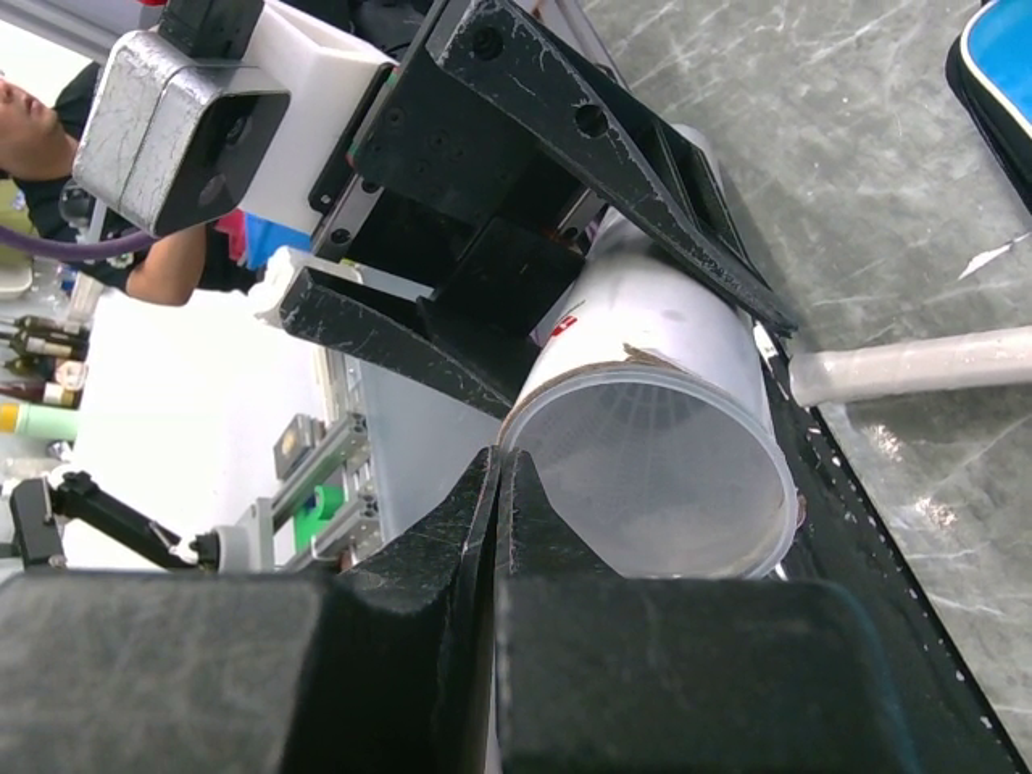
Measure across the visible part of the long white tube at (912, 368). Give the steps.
Physical size ~ 2.5 cm
Edge pixels: (909, 343), (915, 393)
Apparent size = sqrt((915 - 909)**2 + (393 - 343)**2) = 50 px
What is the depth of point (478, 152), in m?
0.189
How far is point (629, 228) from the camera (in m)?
0.212
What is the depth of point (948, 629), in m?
0.317
